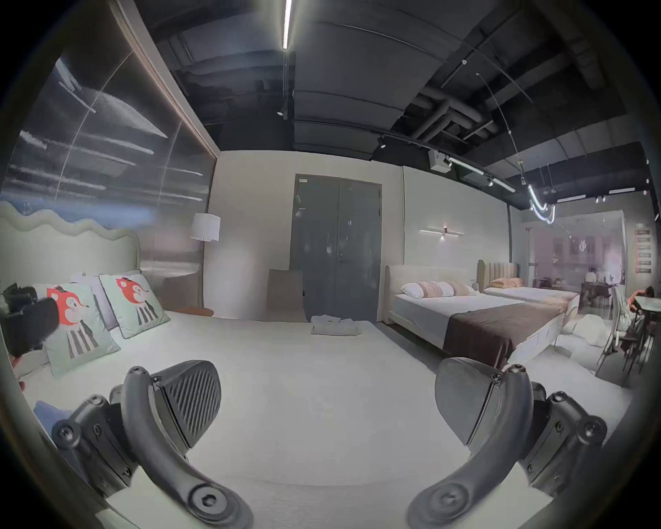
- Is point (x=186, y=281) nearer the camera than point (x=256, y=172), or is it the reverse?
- Point (x=186, y=281).
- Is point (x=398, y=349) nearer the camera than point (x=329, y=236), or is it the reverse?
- Point (x=398, y=349).
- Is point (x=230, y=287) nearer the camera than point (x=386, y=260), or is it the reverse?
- Point (x=230, y=287).
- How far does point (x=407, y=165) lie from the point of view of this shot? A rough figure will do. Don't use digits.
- Eleven feet.
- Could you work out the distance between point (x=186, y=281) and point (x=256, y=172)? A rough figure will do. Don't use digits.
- Six feet.
